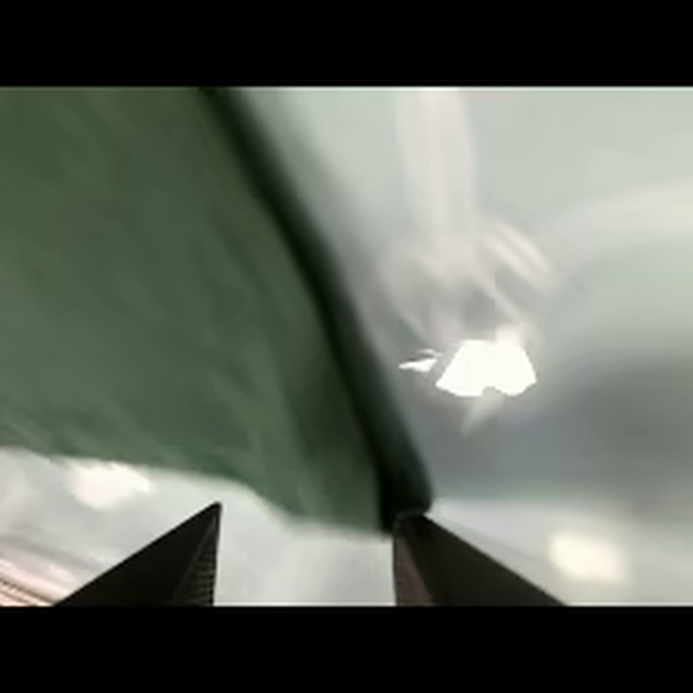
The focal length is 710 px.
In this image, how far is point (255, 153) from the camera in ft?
0.462

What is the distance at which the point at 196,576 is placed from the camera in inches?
6.33

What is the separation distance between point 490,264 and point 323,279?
1.54 inches

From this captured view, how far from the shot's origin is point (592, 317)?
0.129 m

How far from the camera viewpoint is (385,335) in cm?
15.9

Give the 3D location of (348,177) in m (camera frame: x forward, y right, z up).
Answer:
(0.135, 0.009, 0.039)

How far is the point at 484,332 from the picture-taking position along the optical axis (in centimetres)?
14.4

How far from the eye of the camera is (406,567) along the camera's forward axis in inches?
7.00

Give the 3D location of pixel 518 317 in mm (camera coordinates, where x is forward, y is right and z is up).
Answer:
(137, 42, 13)

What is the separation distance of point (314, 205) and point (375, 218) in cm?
1.4

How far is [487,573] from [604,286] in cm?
6.2

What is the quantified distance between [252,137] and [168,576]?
0.089 metres

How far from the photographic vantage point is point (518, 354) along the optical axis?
0.469 feet

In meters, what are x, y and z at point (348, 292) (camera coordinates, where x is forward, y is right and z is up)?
(0.156, 0.010, 0.020)

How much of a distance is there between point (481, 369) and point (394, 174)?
0.153 ft

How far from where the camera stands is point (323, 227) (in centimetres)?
14.7

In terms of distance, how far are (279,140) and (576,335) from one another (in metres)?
0.068

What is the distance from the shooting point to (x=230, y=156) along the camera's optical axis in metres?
0.144
